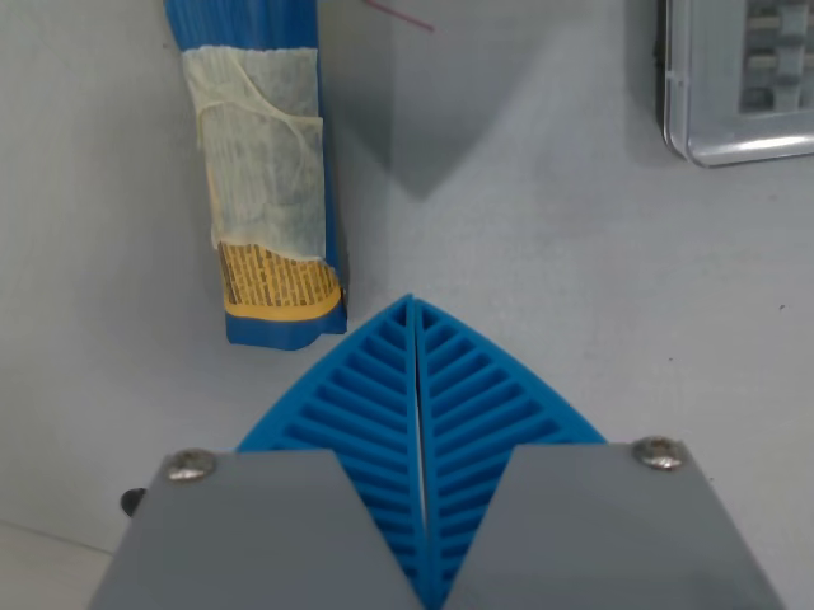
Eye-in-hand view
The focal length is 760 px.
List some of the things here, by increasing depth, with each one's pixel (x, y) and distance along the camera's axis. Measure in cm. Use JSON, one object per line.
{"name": "clear plastic container", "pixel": [735, 79], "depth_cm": 19.8}
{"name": "small black object", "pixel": [130, 501], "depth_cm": 29.9}

